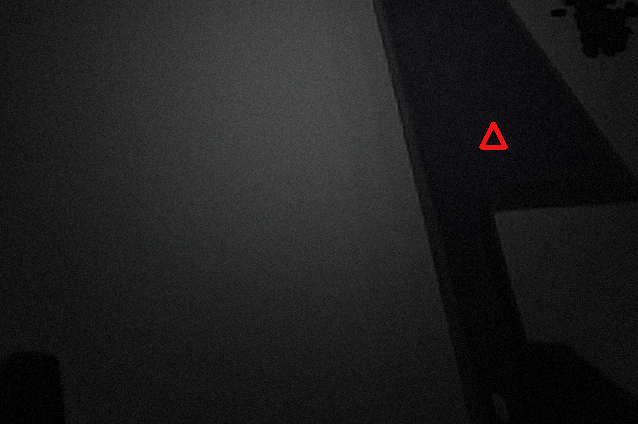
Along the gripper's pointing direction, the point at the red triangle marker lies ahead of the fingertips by 38 cm.
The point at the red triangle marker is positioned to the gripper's right.
